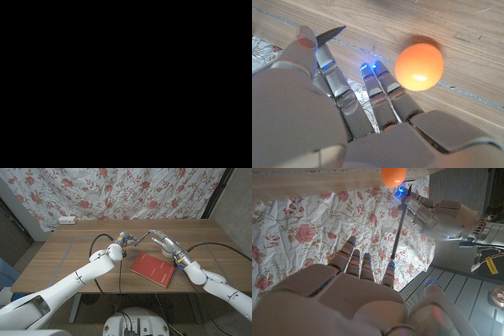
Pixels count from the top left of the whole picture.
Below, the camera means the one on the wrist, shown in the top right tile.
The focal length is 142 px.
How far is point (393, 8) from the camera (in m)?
0.21
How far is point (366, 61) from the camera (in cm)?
39.7
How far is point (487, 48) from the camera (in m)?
0.20
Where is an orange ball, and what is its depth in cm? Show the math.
Pixel: (419, 65)
Endpoints: (395, 67), (443, 67)
Span in the image = 443 - 395 = 48 px
Actual span: about 7.5 cm
Distance = focal length * actual span / span in the image = 142 * 7.5 / 48 = 22.2 cm
